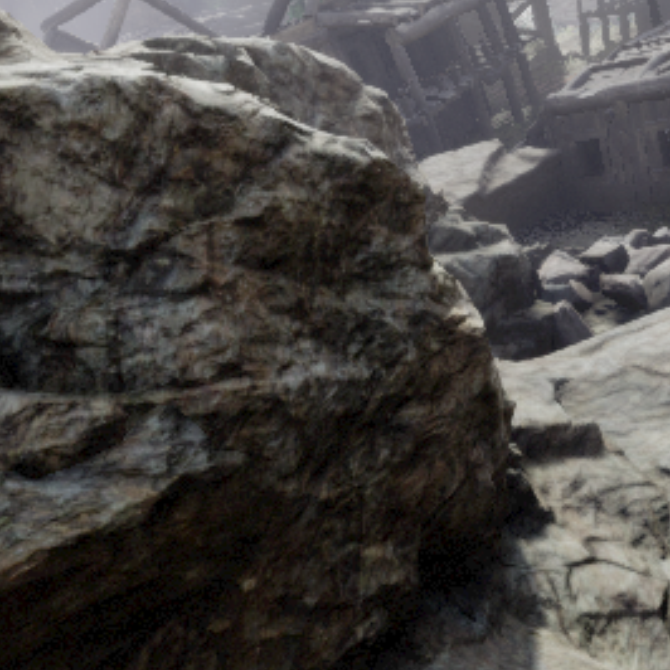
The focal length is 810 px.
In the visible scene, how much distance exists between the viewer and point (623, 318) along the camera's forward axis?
13106 mm

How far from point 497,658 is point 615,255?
1064cm

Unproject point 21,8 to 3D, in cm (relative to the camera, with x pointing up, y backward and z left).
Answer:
(2372, -6935, 2228)

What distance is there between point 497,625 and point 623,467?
3282 millimetres

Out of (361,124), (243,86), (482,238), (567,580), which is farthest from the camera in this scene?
(482,238)

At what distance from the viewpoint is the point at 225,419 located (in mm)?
3897

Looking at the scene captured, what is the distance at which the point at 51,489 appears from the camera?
341 centimetres

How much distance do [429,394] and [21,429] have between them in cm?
231

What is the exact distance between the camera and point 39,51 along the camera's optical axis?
555cm

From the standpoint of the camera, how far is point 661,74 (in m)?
18.2

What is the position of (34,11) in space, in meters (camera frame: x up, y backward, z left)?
(23.07, -67.75, 20.92)

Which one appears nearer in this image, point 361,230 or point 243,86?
point 361,230

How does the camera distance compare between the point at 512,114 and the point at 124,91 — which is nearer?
the point at 124,91

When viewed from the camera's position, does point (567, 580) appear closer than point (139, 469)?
No

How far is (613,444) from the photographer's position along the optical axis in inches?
330

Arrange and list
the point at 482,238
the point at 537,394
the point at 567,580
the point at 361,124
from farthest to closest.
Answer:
the point at 482,238 > the point at 361,124 > the point at 537,394 > the point at 567,580

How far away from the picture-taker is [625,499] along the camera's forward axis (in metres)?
7.26

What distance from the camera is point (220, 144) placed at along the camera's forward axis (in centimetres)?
445

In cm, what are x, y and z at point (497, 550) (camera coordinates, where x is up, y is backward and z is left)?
(-165, -589, -125)

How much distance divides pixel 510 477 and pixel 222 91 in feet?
12.1

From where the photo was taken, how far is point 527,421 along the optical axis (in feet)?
25.6

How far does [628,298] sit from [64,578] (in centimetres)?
1158

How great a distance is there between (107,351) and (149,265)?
1.74 ft
